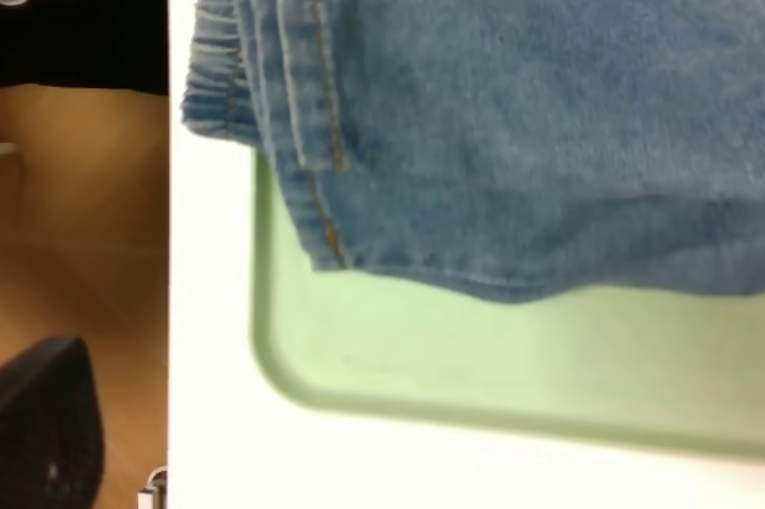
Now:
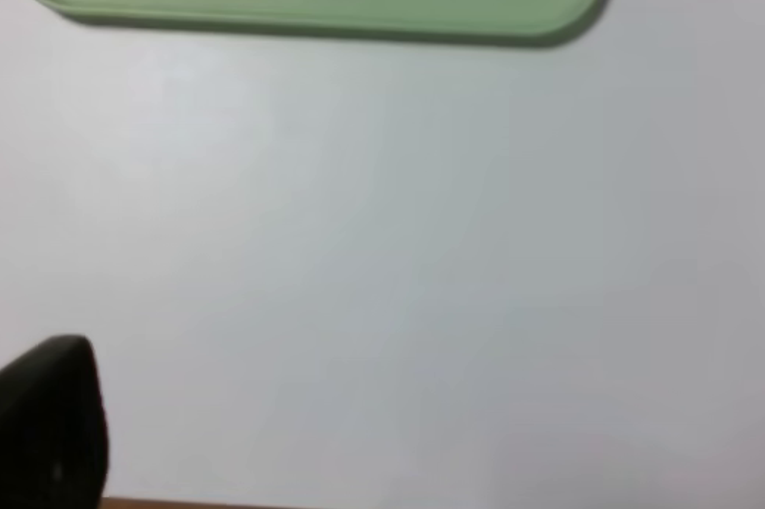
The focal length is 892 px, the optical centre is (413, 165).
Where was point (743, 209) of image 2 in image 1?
out of view
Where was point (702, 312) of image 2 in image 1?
out of view
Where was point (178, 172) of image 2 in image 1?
out of view
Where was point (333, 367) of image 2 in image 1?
out of view
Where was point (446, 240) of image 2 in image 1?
out of view
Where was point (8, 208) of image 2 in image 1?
out of view
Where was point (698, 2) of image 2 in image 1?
out of view
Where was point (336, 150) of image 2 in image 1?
out of view
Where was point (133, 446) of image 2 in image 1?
out of view
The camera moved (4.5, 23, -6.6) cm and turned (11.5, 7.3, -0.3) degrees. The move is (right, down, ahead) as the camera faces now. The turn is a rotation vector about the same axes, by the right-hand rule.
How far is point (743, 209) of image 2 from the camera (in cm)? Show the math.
In image 1: out of view, so can't triangulate
Depth: about 39.2 cm
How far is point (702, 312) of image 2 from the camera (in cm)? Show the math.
In image 1: out of view, so can't triangulate
Depth: about 38.9 cm
